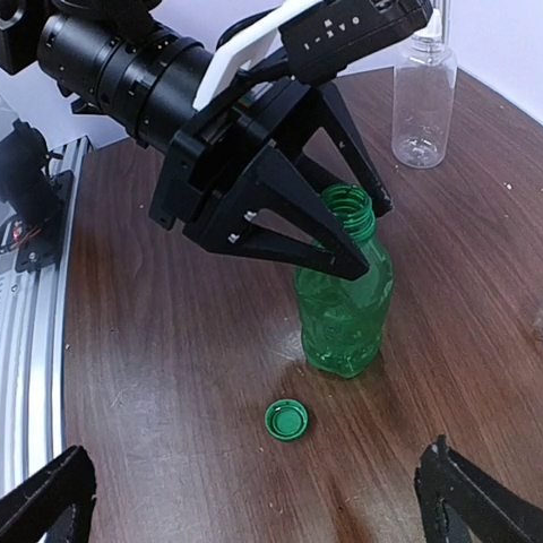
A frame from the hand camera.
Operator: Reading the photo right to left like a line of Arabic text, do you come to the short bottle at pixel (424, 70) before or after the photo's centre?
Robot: before
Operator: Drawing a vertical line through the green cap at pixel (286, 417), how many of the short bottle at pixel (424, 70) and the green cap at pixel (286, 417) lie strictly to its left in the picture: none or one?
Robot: none
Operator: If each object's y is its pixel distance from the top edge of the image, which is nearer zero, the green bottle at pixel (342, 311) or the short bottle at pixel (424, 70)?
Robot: the short bottle
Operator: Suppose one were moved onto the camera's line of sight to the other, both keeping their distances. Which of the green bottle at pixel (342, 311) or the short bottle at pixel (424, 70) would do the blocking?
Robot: the green bottle
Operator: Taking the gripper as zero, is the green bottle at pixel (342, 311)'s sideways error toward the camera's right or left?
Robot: right
